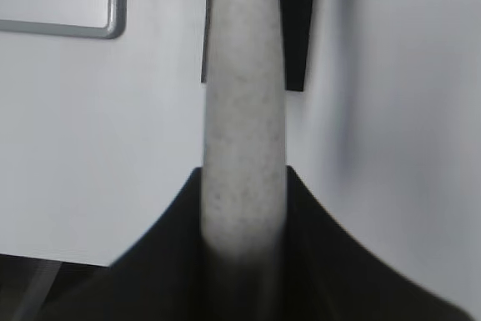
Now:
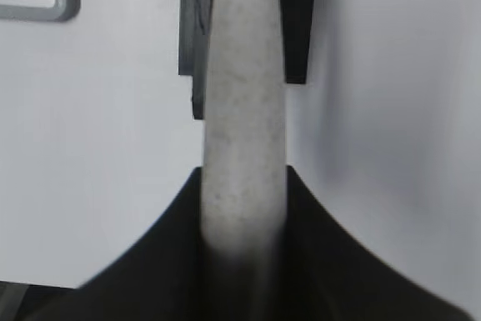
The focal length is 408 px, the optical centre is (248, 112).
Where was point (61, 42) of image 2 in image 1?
[107, 54]
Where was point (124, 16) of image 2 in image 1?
[159, 34]
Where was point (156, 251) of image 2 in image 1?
on the gripper
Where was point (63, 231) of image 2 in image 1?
[99, 213]
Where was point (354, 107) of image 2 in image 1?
[344, 112]
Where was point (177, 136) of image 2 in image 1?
[198, 133]
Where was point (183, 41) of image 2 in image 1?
[206, 55]
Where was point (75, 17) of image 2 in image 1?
[120, 35]
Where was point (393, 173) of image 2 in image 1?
[376, 168]
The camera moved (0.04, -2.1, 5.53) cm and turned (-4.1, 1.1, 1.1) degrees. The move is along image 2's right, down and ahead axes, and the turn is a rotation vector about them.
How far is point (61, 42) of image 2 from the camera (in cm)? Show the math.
Match in image 1: (107, 54)
Lens distortion: small
Corrected for the turn = (107, 54) rotated by (4.1, -1.1, -1.1) degrees = (95, 26)
Parallax in x = 95 − 61 = 34 px
Pixels from centre = 95 − 248 = -153 px
Depth = (focal length × move right − pixels from centre × move ahead) ÷ parallax = (408 × 0.04 − (-153) × 5.53) ÷ 34 = (16.32 − (-846.09)) ÷ 34 = 862.41 ÷ 34 = 25.4 cm
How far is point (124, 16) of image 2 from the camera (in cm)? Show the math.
Match in image 1: (159, 34)
Lens distortion: small
Corrected for the turn = (159, 34) rotated by (4.1, -1.1, -1.1) degrees = (147, 5)
Parallax in x = 147 − 124 = 23 px
Pixels from centre = 147 − 248 = -101 px
Depth = (focal length × move right − pixels from centre × move ahead) ÷ parallax = (408 × 0.04 − (-101) × 5.53) ÷ 23 = (16.32 − (-558.53)) ÷ 23 = 574.85 ÷ 23 = 25.0 cm
